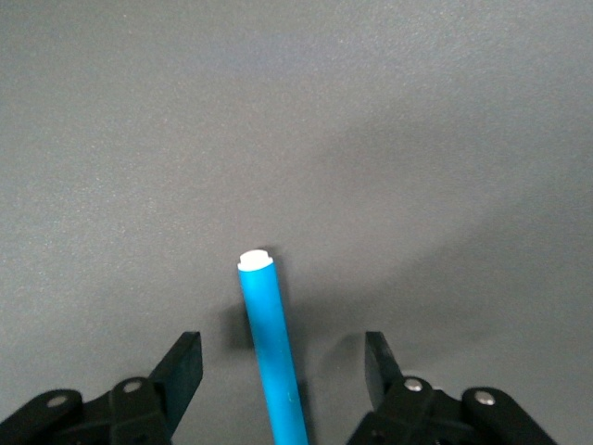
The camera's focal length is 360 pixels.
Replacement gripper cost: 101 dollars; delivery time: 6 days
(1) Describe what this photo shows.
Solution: A blue stick-like object with a white tip, which looks like a marker, lies on a plain grey surface. Two black gripper fingers with screws reach in from the bottom corners, one on each side of it. Soft shadows fall across the surface.
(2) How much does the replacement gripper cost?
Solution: 101 dollars
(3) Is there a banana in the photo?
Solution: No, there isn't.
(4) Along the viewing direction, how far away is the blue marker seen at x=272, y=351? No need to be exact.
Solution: about 15cm
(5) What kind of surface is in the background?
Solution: A plain grey surface.
